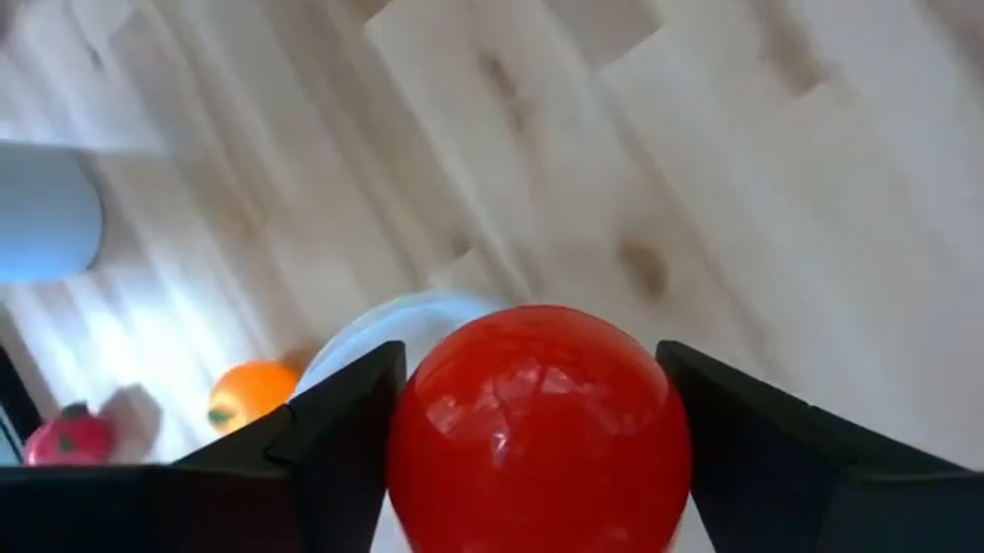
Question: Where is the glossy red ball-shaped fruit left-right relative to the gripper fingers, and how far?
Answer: Left 0.4 cm.

